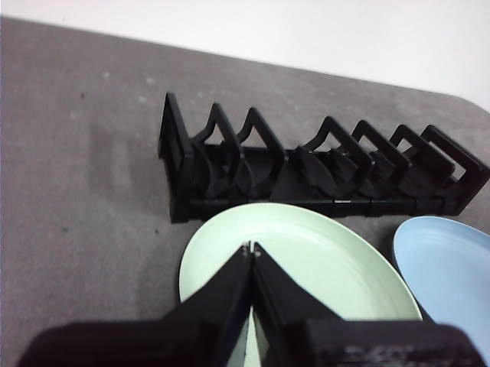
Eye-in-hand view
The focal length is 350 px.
Poking the rack near 321,169 so it moves toward the image's vertical centre line: right or left side?
right

If you stood in front of the camera looking at it, would the rack near 321,169 be on your left?
yes

